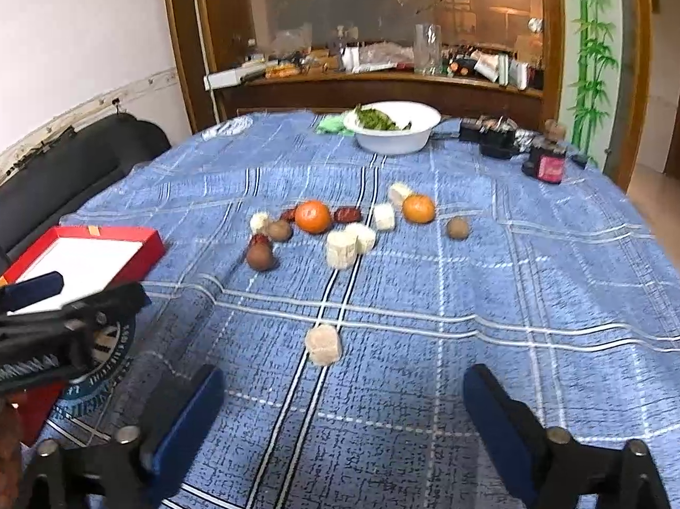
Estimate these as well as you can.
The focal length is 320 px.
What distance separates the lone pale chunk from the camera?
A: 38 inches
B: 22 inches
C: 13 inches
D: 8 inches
D
